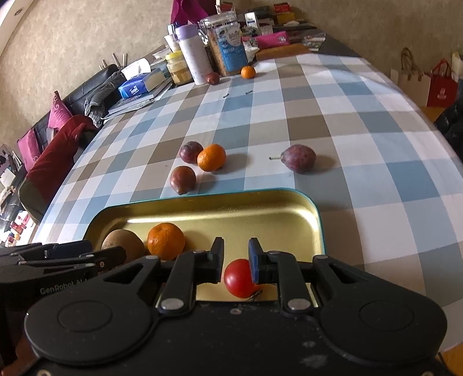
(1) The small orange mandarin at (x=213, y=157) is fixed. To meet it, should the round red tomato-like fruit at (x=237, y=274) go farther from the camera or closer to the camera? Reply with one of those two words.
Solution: Farther.
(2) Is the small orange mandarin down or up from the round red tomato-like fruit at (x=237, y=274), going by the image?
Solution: Up.
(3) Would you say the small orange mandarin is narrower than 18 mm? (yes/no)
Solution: No.
